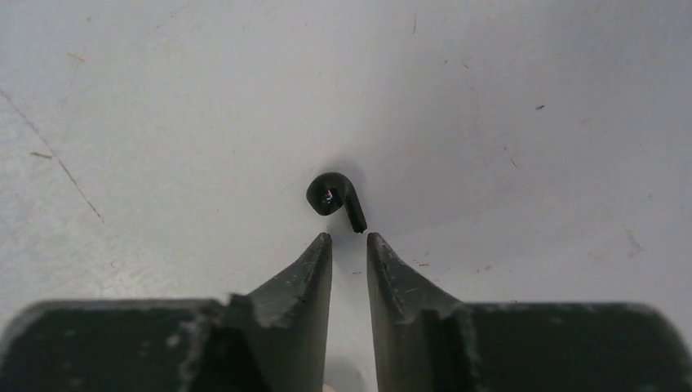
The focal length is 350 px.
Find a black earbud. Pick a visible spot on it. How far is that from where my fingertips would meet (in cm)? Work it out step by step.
Where the fingertips would meet: at (347, 238), depth ~ 14.9 cm
Black earbud: at (330, 193), depth ~ 13.6 cm
Forward = object depth - fingertip depth = 13.6 - 14.9 = -1.3 cm
Right of the fingertips ~ -0.7 cm
Down from the fingertips ~ -1.9 cm
Distance = sqrt(forward**2 + right**2 + down**2) = sqrt((-1.3)**2 + (-0.7)**2 + (-1.9)**2) = 2.4 cm
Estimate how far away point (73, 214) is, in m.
0.131
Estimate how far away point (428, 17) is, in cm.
13.3
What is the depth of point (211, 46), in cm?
12.3
